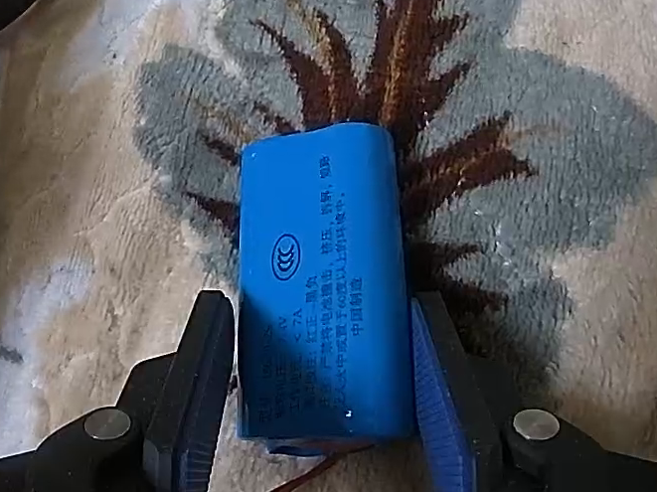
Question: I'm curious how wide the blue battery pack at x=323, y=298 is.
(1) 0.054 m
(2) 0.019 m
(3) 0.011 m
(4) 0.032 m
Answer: (4)

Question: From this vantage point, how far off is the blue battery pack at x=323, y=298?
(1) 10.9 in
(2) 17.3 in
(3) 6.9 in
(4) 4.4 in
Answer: (4)

